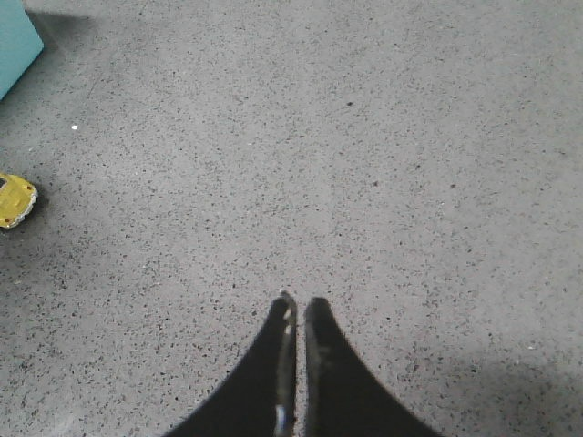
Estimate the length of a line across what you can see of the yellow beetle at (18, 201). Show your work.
Actual size ~ 4.0 cm
Edges: (18, 177), (18, 223)
Apparent size = 223 - 177 = 46 px
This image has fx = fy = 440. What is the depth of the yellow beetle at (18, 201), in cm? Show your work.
Depth = focal length * actual size / apparent size = 440 * 4.0 / 46 = 38.3 cm
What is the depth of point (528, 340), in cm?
28.7
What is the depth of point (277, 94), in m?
0.430
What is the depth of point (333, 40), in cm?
46.0
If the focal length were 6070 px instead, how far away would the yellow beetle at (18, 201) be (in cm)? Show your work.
Depth = focal length * actual size / apparent size = 6070 * 4.0 / 46 = 527.8 cm
